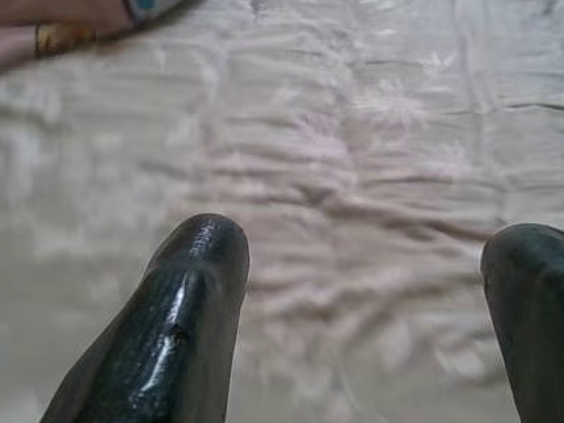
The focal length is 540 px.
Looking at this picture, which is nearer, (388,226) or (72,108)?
(388,226)

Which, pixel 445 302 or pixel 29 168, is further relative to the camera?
pixel 29 168

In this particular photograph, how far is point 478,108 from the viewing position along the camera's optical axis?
556 mm

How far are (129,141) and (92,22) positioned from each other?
0.711 ft

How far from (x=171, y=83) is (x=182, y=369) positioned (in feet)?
1.864

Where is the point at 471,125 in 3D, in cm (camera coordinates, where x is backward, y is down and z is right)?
(-53.3, -9.0, 19.7)

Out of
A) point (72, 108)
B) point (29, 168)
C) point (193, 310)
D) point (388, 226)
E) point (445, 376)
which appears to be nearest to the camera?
point (193, 310)

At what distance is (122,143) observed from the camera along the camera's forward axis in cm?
51.6

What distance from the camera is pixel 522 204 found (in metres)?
0.448

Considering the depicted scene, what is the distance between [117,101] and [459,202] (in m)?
0.364

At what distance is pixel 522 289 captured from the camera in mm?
82

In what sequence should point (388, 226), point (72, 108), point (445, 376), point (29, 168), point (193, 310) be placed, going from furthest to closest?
point (72, 108) > point (29, 168) > point (388, 226) > point (445, 376) > point (193, 310)

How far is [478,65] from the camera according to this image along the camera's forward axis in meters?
0.619

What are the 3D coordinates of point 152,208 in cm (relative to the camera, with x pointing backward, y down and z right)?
(-45.4, -0.3, -10.9)

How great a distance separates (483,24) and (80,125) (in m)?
0.525

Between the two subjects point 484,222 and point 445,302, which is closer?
point 445,302

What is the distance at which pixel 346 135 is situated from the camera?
0.525m

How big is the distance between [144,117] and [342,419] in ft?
1.203

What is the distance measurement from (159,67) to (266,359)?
1.303ft

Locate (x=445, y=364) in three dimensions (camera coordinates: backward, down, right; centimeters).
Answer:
(-33.9, 10.2, 10.8)

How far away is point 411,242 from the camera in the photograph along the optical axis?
1.376ft

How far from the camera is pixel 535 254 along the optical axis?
0.269 ft

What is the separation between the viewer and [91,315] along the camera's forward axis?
379mm
